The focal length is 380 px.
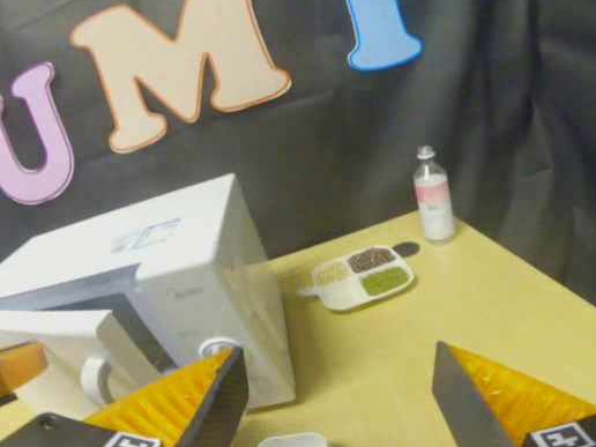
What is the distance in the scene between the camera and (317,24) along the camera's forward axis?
581 millimetres

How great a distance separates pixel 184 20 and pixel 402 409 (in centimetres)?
74.5

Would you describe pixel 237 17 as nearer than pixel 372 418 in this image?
No

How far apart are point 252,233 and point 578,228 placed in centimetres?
81.7

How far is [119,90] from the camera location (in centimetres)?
58.1

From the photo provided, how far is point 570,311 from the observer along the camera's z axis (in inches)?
14.31

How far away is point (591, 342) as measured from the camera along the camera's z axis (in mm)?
304

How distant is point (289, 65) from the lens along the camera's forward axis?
608 mm

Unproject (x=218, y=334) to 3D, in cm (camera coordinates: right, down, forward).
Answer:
(-7.5, 11.8, 32.4)

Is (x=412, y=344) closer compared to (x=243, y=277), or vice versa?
(x=243, y=277)

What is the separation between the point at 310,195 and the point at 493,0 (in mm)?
647

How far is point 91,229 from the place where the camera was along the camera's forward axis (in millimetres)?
488

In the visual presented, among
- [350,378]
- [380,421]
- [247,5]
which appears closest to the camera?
[380,421]

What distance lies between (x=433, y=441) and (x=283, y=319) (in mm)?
308

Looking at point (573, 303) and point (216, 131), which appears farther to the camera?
point (216, 131)

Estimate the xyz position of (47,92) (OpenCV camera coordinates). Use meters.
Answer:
(-0.507, -0.278, 0.560)

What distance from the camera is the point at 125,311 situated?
0.33 metres

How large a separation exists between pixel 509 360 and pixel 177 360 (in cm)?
36.3

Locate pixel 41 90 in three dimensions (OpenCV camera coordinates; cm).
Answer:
(-52.6, -28.4, 55.5)

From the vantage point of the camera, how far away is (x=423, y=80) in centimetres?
64.9

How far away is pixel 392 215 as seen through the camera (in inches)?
29.92

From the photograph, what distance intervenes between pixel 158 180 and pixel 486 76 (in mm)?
729

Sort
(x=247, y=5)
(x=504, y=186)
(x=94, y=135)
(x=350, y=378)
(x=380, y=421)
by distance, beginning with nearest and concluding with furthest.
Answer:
1. (x=380, y=421)
2. (x=350, y=378)
3. (x=247, y=5)
4. (x=94, y=135)
5. (x=504, y=186)
